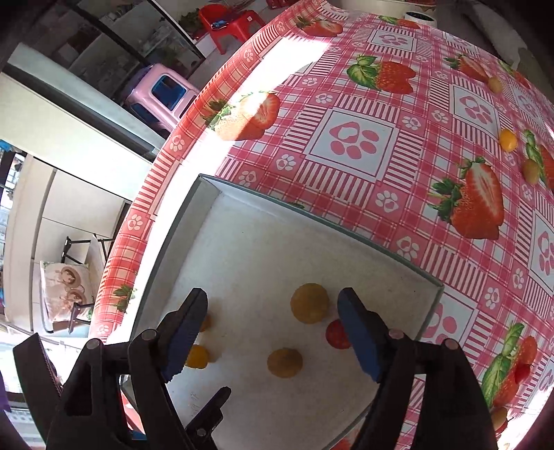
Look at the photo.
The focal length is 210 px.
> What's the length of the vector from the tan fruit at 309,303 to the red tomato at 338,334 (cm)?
2.9
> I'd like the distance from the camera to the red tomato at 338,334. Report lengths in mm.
125
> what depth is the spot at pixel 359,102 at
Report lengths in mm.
179
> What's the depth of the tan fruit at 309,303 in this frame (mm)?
132
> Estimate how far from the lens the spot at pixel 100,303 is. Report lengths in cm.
17.7
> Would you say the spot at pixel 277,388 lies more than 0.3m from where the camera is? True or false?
false
